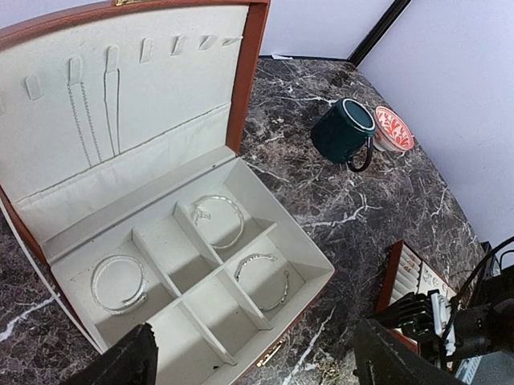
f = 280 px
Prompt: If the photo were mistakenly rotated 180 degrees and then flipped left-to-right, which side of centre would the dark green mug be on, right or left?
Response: Right.

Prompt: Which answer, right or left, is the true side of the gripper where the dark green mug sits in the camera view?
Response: Right.

